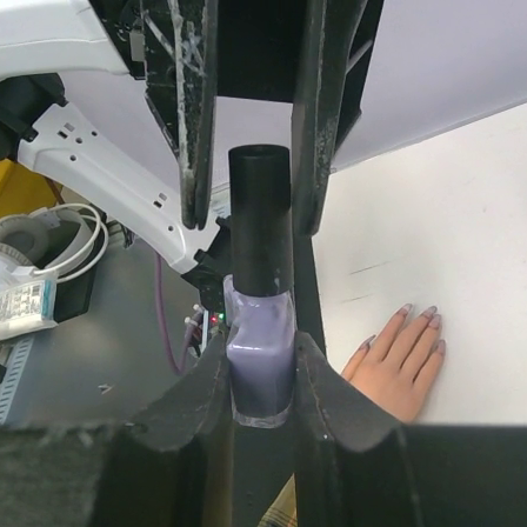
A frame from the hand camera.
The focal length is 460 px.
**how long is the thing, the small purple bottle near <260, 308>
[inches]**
2.7 inches

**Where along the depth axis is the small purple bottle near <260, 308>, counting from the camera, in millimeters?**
114 millimeters

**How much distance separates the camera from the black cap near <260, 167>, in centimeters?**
10.0 centimeters

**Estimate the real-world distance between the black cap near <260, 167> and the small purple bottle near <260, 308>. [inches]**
1.4 inches

